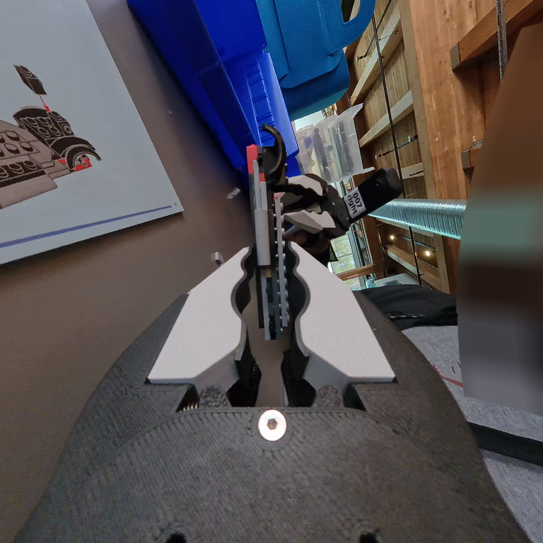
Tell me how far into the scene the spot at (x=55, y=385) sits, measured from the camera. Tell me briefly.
Around 7.0 cm.
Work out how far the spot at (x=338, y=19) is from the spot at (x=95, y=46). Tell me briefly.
Straight line: 55.6 cm.
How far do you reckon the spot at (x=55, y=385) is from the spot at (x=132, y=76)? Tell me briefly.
Around 19.4 cm, point to point.
